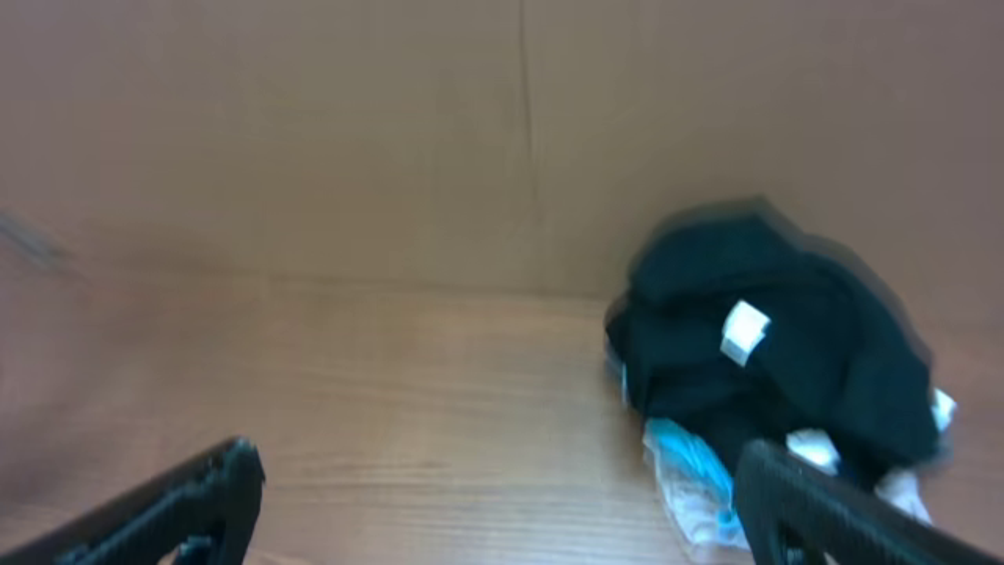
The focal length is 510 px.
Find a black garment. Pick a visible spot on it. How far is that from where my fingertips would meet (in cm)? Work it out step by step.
Where the fingertips would meet: at (496, 467), depth ≈ 9.5 cm
Black garment: at (832, 377), depth ≈ 39.8 cm
Ahead = object depth - fingertip depth = 39.8 - 9.5 = 30.3 cm
Right of the fingertips ≈ 26.4 cm
Down from the fingertips ≈ 4.2 cm
Distance = √(ahead² + right² + down²) = √(30.3² + 26.4² + 4.2²) = 40.4 cm
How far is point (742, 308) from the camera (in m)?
0.430
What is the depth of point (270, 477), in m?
0.593
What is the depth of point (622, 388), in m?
0.617
